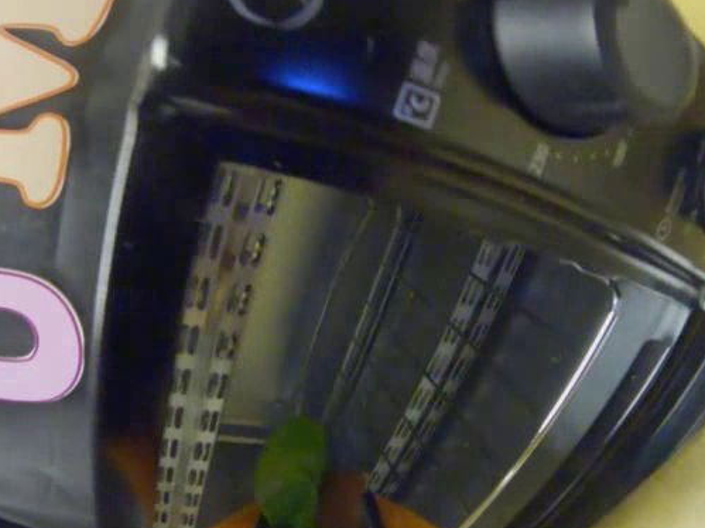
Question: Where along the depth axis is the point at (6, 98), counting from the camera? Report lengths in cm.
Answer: 39.5 centimetres

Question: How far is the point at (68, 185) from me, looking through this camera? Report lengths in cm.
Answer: 47.3 centimetres

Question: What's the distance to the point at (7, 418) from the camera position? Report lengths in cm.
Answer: 53.9 centimetres

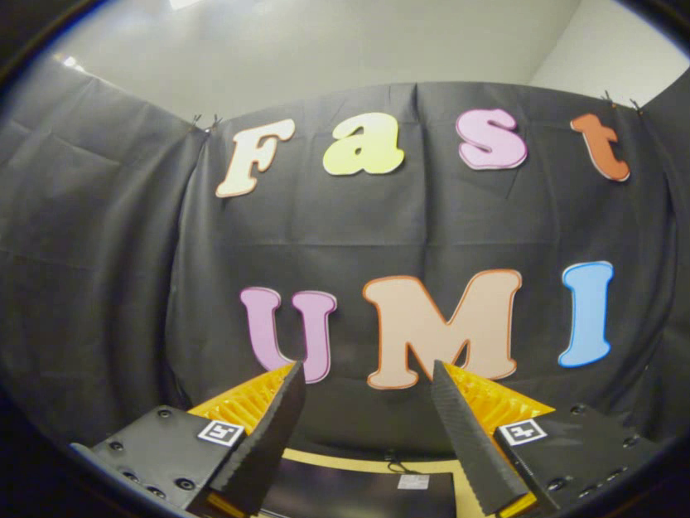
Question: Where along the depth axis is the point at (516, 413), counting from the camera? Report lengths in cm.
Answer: 7.2 centimetres

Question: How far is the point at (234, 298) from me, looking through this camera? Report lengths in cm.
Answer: 74.0 centimetres

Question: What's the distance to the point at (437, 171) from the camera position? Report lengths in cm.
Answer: 63.6 centimetres

